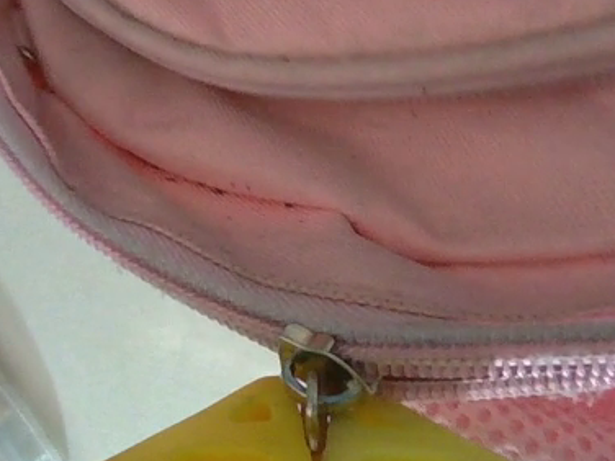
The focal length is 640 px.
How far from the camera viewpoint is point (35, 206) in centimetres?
22.4

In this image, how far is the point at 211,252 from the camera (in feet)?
0.385

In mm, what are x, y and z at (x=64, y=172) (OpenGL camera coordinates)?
(-46, 11, -122)

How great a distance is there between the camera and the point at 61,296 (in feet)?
0.745

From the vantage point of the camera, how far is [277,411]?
84 mm

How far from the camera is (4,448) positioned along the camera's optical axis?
0.751 ft

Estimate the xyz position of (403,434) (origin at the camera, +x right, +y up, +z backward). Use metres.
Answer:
(0.011, -0.024, -0.077)

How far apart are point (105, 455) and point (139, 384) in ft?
0.103

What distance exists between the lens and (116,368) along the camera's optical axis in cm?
22.5

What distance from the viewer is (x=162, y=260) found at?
11.8 cm

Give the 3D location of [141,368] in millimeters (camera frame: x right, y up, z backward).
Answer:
(-57, -47, -222)

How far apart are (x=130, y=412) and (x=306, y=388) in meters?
0.156

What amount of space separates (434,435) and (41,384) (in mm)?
196

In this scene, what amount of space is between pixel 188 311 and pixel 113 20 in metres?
0.112

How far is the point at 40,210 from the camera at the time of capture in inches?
8.82

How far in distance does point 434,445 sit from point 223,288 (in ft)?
0.171

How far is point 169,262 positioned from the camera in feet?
0.386
